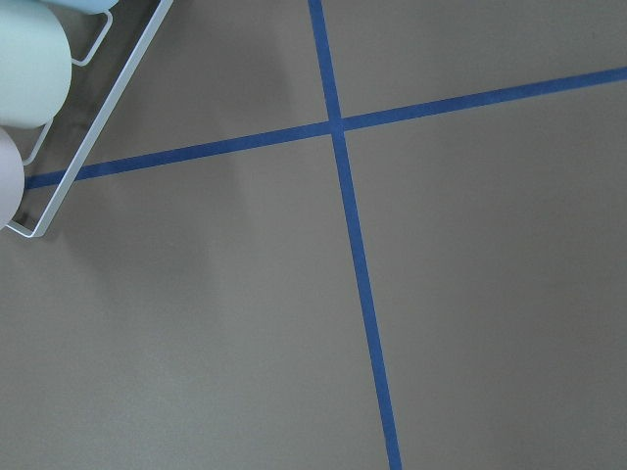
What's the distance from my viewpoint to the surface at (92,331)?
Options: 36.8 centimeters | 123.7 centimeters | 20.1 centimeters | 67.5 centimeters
36.8 centimeters

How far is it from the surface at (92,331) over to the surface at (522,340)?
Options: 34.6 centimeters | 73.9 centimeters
34.6 centimeters

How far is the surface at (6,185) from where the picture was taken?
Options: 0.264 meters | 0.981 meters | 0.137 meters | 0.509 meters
0.264 meters

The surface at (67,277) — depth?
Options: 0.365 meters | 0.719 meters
0.365 meters

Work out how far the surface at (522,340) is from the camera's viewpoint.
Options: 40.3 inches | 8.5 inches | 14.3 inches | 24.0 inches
14.3 inches

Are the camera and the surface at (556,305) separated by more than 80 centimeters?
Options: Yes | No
No

